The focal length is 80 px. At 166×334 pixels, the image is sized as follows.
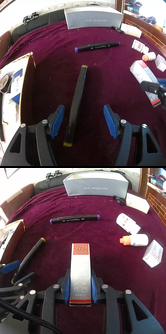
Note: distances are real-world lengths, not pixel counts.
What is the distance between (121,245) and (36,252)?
0.664 feet

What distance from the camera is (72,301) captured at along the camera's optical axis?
0.275 ft

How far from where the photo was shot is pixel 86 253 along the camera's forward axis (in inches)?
4.55

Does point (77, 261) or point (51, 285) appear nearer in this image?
point (77, 261)

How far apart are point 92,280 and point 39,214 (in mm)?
330

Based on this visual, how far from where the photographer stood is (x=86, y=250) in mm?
118

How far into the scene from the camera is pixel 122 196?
0.892ft

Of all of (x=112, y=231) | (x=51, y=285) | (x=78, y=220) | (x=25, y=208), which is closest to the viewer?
(x=51, y=285)

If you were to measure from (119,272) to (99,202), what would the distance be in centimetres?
26.2

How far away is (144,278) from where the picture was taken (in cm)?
11.8

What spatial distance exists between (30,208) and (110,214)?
434 mm

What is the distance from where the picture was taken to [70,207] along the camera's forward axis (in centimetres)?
26.1

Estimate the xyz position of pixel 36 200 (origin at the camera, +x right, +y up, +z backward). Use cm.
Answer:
(-31.0, 34.8, -38.5)

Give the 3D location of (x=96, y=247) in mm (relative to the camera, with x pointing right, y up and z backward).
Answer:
(28, 7, -164)

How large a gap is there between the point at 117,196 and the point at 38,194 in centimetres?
64.9

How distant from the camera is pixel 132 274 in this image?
12.7cm

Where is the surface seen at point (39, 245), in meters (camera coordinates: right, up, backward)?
(-0.107, 0.013, -0.173)

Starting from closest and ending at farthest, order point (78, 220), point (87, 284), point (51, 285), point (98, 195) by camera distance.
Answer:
point (87, 284)
point (51, 285)
point (78, 220)
point (98, 195)

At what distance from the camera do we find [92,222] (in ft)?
0.677

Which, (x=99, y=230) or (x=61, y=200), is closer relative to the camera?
(x=99, y=230)

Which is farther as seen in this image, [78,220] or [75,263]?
[78,220]

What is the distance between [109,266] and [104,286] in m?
0.070

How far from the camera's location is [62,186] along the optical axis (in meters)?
0.988
